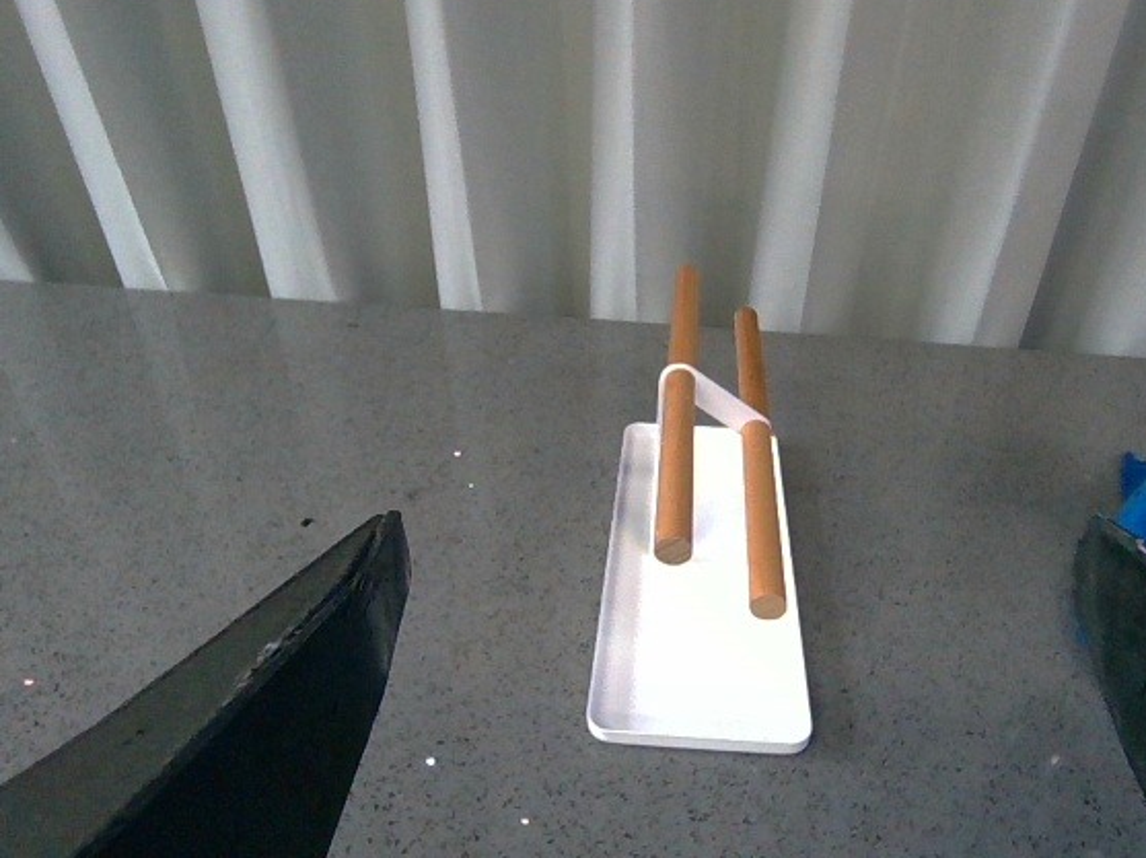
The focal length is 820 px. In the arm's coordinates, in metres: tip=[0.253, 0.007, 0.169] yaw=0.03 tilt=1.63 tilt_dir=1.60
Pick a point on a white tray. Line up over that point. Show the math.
White tray: at (659, 684)
Going straight down, the gripper lands: below the image
Gap right in the image ≈ -0.001 m
Gap up in the image ≈ 0.217 m
Image right, in the arm's axes = (cos(yaw), sin(yaw)) = (cos(0.03), sin(0.03)) = (1.000, 0.030)
Image up, in the arm's axes = (-sin(yaw), cos(yaw)) = (-0.030, 1.000)
Move = gap right × image right + gap up × image up = -0.001 × (1.000, 0.030) + 0.217 × (-0.030, 1.000) = (-0.008, 0.217) m
Goal = tip + move = (0.253, 0.007) + (-0.008, 0.217) = (0.245, 0.224) m
Distance to move = √((-0.008)² + 0.217²) = 0.217 m
Lined up to begin with (within 0.02 m)? 0.217 ≥ 0.02, so no
